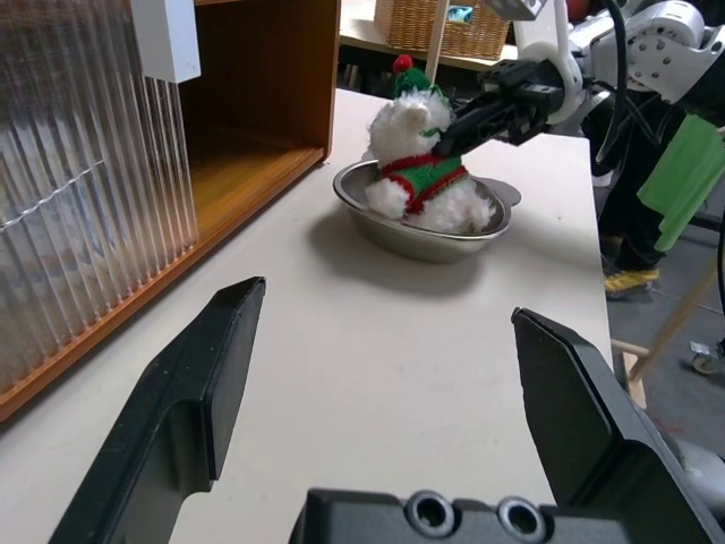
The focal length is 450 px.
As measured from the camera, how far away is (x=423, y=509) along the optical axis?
0.199 feet

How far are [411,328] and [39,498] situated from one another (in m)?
0.214

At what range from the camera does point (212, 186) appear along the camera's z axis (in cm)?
37.9

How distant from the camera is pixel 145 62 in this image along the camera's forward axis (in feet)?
0.700

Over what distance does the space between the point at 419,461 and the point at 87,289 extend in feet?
0.639

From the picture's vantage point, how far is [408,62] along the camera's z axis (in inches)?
13.62

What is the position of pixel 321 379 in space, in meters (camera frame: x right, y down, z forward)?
(-0.024, 0.061, 0.259)

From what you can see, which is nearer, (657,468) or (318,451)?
(657,468)

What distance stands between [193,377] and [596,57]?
39.6 cm

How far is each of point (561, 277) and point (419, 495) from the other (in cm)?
34.7

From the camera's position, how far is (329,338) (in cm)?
28.6

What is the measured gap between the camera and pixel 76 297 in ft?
0.753

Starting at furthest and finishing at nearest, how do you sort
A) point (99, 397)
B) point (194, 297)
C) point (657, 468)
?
point (194, 297), point (99, 397), point (657, 468)

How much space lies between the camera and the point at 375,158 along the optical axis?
0.374 metres

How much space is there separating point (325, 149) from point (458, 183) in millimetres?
177

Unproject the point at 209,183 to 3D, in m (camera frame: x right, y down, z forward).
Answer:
(-0.131, -0.078, 0.382)

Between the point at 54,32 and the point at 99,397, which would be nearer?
the point at 54,32

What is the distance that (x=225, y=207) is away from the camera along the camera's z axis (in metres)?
0.349

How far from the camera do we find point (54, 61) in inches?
7.16

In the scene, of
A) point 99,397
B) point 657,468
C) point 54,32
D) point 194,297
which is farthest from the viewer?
point 194,297

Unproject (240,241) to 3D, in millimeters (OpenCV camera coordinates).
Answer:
(-97, -26, 358)

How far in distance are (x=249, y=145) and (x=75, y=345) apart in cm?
28.1

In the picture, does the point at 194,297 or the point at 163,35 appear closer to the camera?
the point at 163,35
